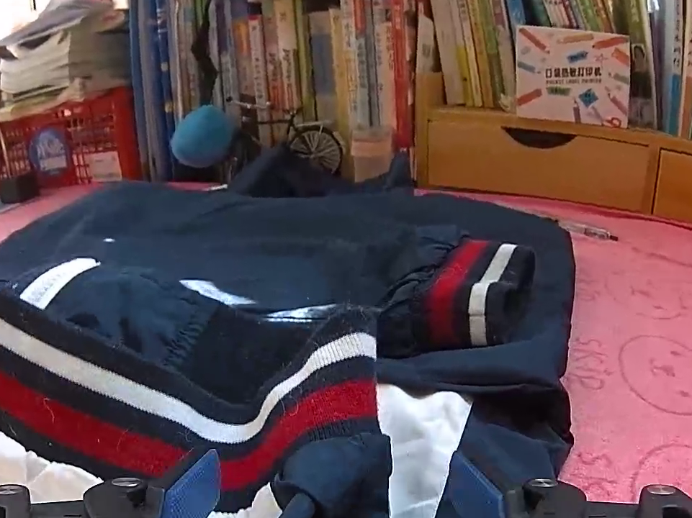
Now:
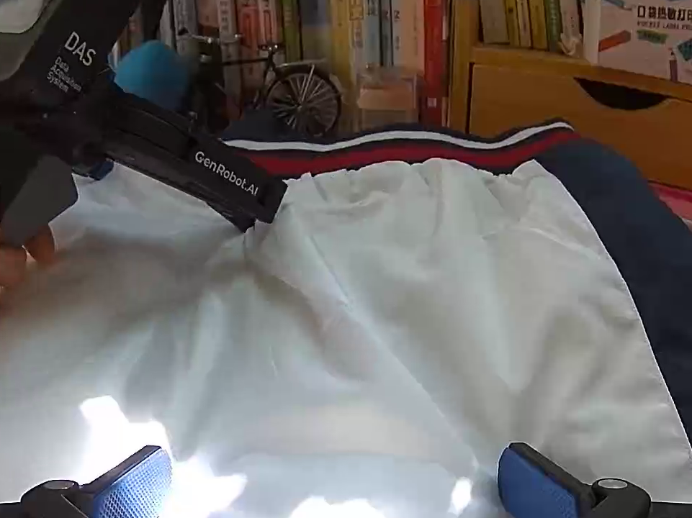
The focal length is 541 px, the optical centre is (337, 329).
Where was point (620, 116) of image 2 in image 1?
[537, 153]
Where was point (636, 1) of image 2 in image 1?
[544, 65]
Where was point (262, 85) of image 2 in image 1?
[285, 139]
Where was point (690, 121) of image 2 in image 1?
[593, 152]
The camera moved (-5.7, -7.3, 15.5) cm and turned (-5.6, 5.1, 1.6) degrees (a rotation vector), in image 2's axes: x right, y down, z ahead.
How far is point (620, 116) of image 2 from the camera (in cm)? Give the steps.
Match in image 1: (537, 153)
Lens distortion: too large to triangulate
Depth ≈ 33.7 cm
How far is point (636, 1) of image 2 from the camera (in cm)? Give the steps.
Match in image 1: (544, 65)
Lens distortion: too large to triangulate
Depth ≈ 28.4 cm
